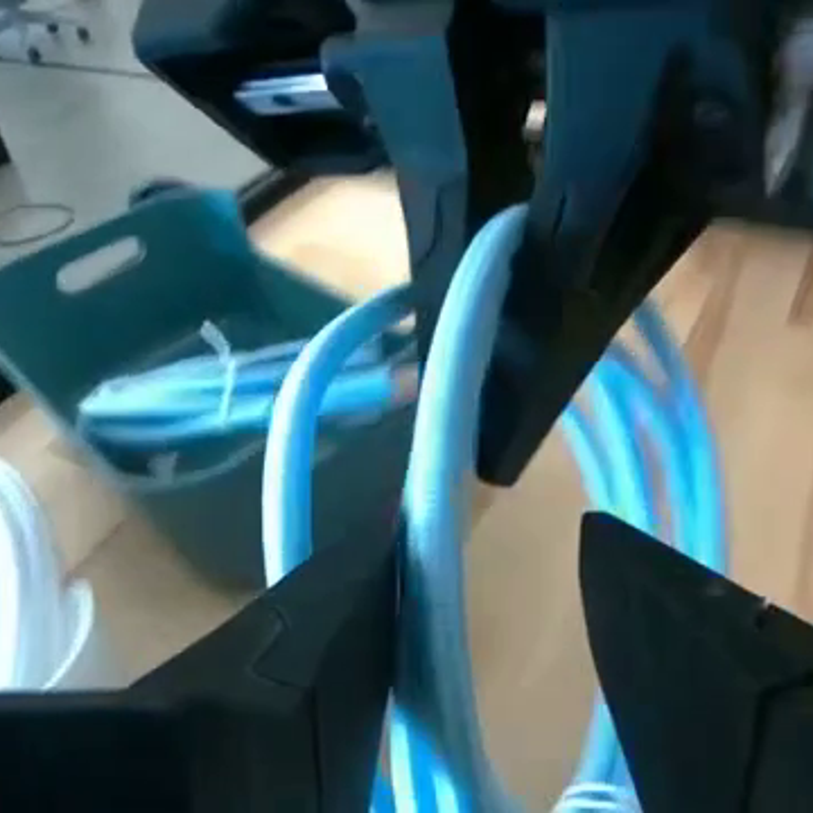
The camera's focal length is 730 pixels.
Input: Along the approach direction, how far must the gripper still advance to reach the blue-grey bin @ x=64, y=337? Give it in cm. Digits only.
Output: 24.8
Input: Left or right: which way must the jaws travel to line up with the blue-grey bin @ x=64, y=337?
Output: left
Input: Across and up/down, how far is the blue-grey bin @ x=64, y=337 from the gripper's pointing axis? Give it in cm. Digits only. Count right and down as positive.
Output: -18.6, 3.1
